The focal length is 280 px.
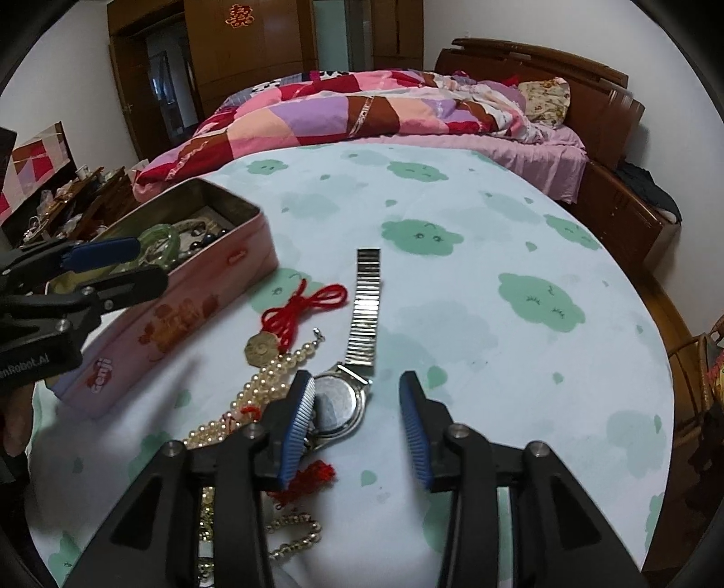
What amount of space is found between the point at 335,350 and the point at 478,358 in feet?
0.266

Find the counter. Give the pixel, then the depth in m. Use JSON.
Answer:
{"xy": [498, 362], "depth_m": 0.139}

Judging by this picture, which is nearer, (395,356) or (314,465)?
(314,465)

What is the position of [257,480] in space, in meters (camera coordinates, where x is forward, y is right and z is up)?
(0.062, -0.026, -0.047)

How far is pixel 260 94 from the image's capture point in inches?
33.00

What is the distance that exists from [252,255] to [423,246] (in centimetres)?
12.5

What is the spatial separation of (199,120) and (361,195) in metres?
4.805

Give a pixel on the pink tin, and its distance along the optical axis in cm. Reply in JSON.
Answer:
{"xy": [190, 299], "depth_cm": 15.3}

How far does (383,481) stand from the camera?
107 mm

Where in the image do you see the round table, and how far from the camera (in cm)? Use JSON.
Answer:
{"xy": [521, 217], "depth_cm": 21.9}

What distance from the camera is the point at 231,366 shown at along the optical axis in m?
0.148

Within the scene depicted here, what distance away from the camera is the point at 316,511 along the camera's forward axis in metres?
0.099

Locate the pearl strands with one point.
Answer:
(267, 385)

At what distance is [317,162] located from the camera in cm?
30.9

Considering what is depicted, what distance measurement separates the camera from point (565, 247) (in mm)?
190

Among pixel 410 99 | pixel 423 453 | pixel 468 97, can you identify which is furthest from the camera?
pixel 468 97

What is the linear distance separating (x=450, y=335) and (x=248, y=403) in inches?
4.65

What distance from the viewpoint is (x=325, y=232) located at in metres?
0.222

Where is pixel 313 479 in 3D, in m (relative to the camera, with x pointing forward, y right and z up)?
(0.106, -0.018, -0.076)

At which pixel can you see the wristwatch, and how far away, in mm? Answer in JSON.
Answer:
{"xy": [340, 403], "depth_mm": 128}

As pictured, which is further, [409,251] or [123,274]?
[409,251]

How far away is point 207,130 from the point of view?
35.79 inches
